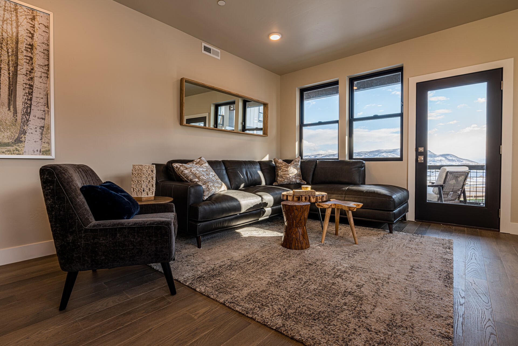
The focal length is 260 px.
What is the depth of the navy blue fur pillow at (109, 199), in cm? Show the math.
Opposite edges: (80, 188), (139, 210)
Actual size ≈ 40.0 cm
Apparent size = √((139 − 80)² + (210 − 188)²) = 63 px
Depth = focal length × actual size ÷ apparent size = 260 × 40.0 ÷ 63 = 165.1 cm
